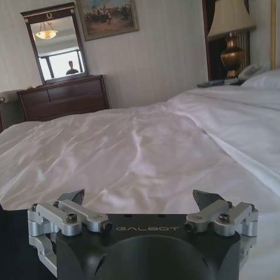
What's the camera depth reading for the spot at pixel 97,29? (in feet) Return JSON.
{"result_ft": 10.6}
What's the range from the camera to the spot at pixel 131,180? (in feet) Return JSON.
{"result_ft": 1.8}
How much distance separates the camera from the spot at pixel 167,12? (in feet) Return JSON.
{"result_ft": 10.7}
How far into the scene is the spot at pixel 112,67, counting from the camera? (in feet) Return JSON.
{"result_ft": 11.1}
